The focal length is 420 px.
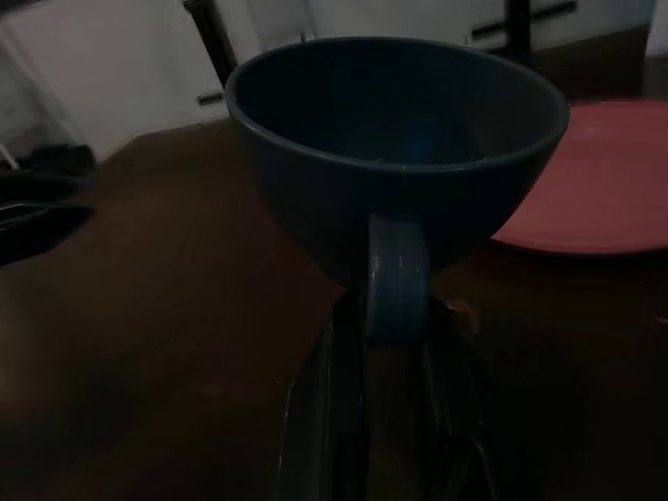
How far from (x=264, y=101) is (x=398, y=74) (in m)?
0.056

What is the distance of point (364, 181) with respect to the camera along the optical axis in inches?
3.26

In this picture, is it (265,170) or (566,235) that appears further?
(566,235)

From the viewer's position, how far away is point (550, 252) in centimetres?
26.4

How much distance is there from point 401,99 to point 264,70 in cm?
5.7

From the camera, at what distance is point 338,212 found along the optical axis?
0.092 metres

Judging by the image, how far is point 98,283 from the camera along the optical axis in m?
0.433

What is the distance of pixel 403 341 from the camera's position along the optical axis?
79mm

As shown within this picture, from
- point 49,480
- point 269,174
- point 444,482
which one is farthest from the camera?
point 49,480

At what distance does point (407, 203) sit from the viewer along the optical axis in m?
0.086

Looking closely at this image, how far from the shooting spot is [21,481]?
0.254 m

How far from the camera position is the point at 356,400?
0.226 ft

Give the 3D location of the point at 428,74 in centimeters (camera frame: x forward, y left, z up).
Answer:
(15.9, -3.5, 6.5)

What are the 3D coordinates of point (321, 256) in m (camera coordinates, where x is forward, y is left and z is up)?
(0.112, 0.004, -0.003)

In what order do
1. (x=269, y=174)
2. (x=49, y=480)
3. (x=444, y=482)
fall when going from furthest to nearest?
1. (x=49, y=480)
2. (x=269, y=174)
3. (x=444, y=482)

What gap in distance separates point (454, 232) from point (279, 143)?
0.044m

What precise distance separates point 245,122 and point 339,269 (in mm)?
44

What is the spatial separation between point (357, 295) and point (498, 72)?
99 mm

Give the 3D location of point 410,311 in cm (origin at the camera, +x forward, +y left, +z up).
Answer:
(7.6, -1.3, -1.2)

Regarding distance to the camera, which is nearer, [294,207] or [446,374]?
[446,374]

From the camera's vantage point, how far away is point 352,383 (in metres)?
0.072

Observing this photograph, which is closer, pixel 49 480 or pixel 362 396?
pixel 362 396

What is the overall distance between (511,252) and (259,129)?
24.3 cm
